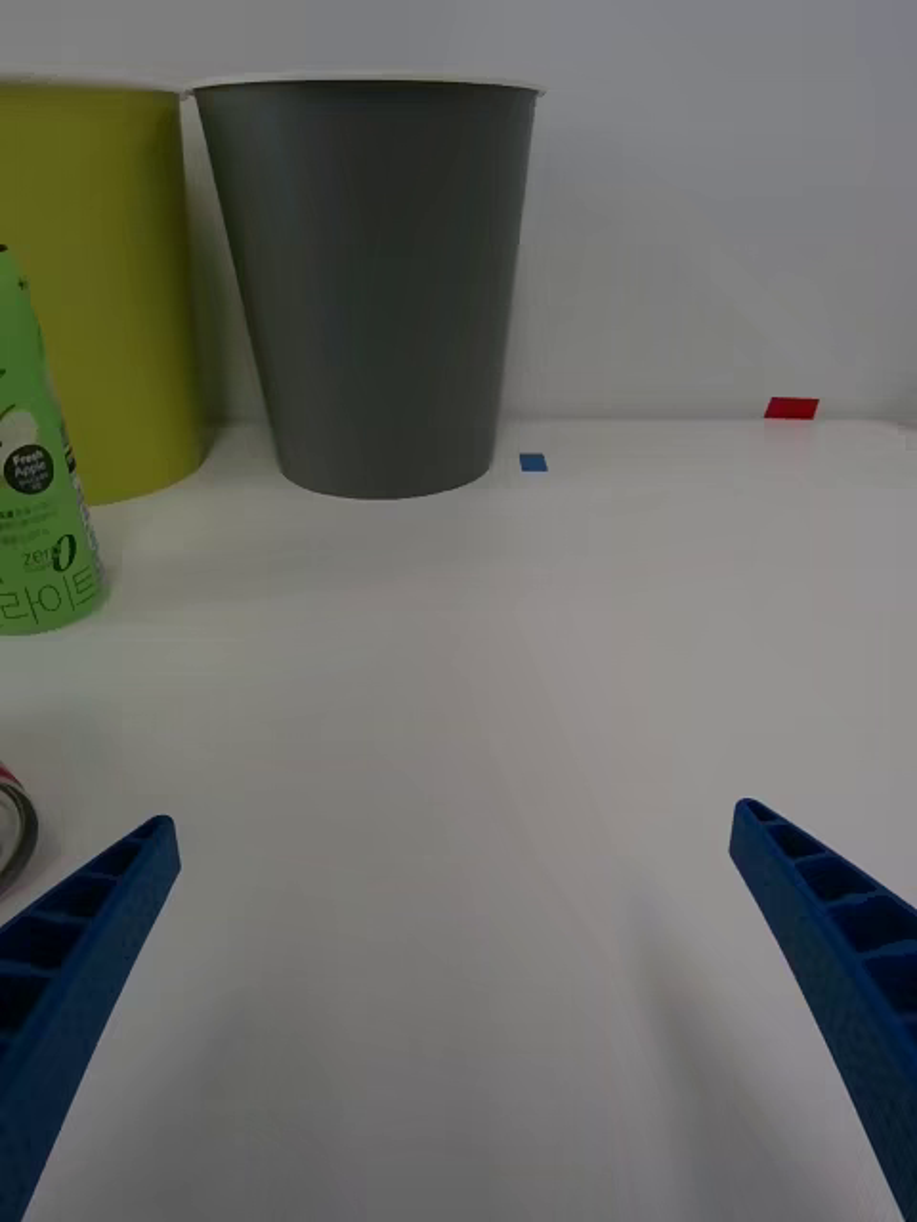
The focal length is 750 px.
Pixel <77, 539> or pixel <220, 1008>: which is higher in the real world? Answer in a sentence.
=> The one that's higher is pixel <77, 539>.
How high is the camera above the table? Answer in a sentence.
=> The lens's height over the table is 19.4 cm.
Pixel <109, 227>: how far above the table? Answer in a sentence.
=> Pixel <109, 227> is 16.1 cm above the table.
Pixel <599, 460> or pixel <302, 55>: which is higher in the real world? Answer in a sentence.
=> The one that's higher is pixel <302, 55>.
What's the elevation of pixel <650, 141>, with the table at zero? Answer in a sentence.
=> Measured up from the table, pixel <650, 141> is at 20.7 cm.
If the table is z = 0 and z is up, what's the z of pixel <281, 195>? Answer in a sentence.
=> Relative to the table, the height of pixel <281, 195> is 17.7 cm.
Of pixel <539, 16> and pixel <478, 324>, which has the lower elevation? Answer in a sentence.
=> Of pixel <539, 16> and pixel <478, 324>, pixel <478, 324> is lower.
